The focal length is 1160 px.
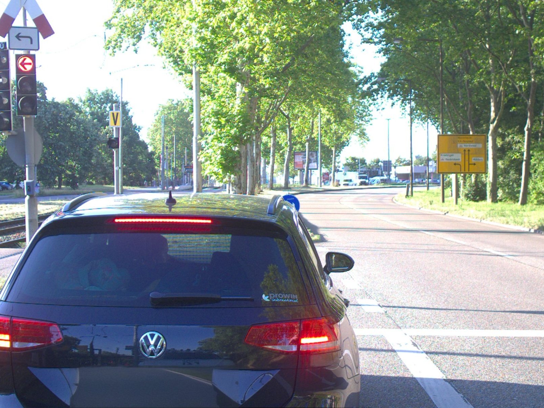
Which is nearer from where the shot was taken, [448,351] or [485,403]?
[485,403]

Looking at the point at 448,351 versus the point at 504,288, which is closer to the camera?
the point at 448,351

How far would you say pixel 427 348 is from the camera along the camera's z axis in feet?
35.8

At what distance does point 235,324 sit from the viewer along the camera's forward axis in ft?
15.7

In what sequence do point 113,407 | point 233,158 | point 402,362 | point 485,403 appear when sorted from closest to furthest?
point 113,407, point 485,403, point 402,362, point 233,158

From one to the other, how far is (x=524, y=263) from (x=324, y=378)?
19143 millimetres

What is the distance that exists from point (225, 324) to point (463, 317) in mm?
9180

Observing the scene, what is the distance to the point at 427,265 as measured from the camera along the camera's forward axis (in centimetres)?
2206

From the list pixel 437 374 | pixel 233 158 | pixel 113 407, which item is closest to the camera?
pixel 113 407

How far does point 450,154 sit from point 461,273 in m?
47.7

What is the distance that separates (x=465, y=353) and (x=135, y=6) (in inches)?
1728

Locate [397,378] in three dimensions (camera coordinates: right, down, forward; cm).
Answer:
(101, 138, 934)

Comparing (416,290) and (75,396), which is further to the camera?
(416,290)

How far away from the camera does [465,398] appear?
27.7 feet

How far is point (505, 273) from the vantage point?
2045 cm

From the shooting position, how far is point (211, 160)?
4086 centimetres

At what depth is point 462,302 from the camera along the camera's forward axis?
600 inches

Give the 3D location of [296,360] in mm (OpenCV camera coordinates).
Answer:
(103, 643, 4805)

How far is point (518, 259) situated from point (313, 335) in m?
20.1

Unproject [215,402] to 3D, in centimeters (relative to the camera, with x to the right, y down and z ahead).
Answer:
(-23, 80, 474)

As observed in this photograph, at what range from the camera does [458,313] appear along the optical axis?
45.4 ft

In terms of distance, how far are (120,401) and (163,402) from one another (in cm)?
18

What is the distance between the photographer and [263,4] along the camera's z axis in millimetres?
34659
